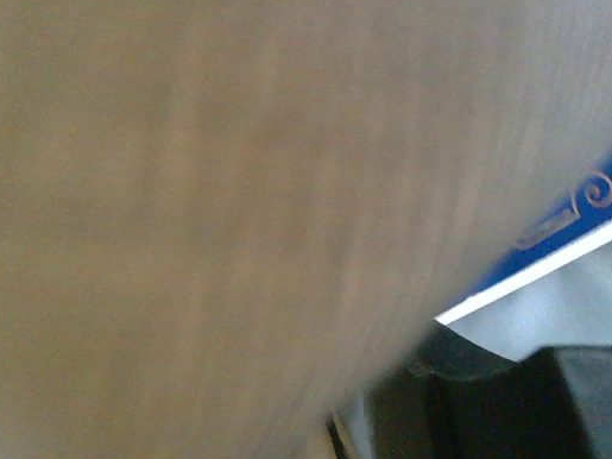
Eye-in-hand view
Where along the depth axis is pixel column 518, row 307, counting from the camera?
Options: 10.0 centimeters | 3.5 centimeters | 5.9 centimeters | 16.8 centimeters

16.8 centimeters

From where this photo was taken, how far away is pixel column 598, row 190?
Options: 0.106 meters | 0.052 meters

0.106 meters

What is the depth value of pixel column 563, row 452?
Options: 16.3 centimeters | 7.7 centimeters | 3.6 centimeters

3.6 centimeters

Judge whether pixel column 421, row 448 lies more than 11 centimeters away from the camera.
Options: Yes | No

No

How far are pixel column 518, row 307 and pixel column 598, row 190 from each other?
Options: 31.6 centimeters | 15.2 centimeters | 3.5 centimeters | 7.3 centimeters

7.3 centimeters

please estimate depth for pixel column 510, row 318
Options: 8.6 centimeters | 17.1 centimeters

17.1 centimeters

